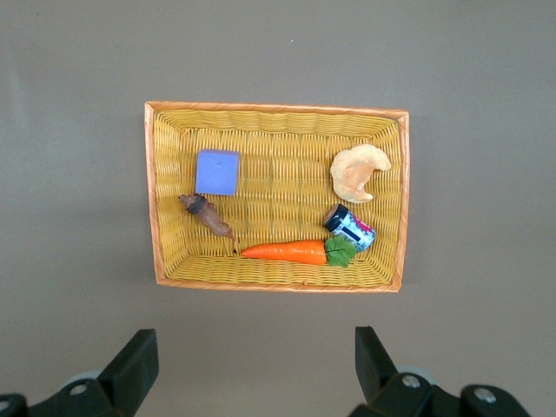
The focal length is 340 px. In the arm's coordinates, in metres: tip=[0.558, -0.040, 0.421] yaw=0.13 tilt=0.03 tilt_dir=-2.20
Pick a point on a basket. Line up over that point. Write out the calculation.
Basket: pixel (288, 145)
Going straight down, the gripper lands at: (276, 211)
Gap right in the image ≈ 0.021 m
Gap up in the image ≈ 0.109 m
Image right, in the arm's axes = (cos(yaw), sin(yaw)) = (cos(0.13), sin(0.13)) = (0.992, 0.130)
Image up, in the arm's axes = (-sin(yaw), cos(yaw)) = (-0.130, 0.992)
Move = gap right · image right + gap up · image up = 0.021 · (0.992, 0.130) + 0.109 · (-0.130, 0.992) = (0.007, 0.111) m
Target = tip + move = (0.558, -0.040) + (0.007, 0.111) = (0.565, 0.071) m
Length of the move = √(0.007² + 0.111²) = 0.111 m
Lined up before moving (within 0.02 m)? 0.111 ≥ 0.02, so no
